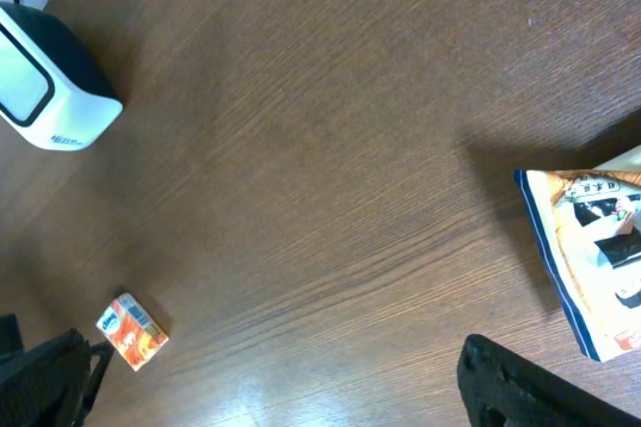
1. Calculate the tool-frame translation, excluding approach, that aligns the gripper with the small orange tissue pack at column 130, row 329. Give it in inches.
left: 6.5 in and down: 9.3 in
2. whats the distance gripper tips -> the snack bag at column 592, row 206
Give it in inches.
8.5 in
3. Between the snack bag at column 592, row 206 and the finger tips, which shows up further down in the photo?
the finger tips
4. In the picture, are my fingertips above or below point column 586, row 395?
above
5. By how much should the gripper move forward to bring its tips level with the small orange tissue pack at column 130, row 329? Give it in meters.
0.273 m
